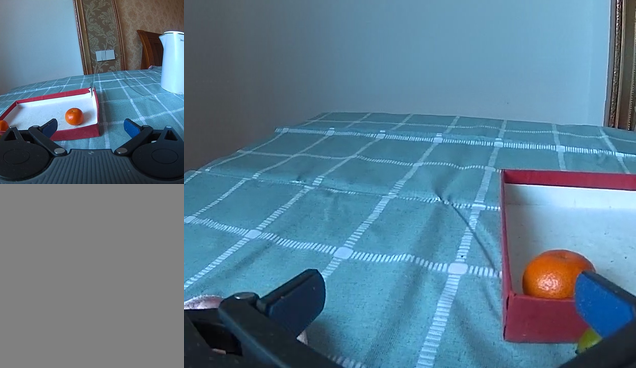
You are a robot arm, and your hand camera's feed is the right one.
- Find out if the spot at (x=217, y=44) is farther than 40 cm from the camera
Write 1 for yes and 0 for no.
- 1
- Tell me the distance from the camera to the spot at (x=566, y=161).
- 47.6 cm
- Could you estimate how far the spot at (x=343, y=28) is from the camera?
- 86.5 cm
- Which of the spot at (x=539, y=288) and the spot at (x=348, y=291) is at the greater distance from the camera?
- the spot at (x=348, y=291)
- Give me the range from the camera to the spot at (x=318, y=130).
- 63.8 cm
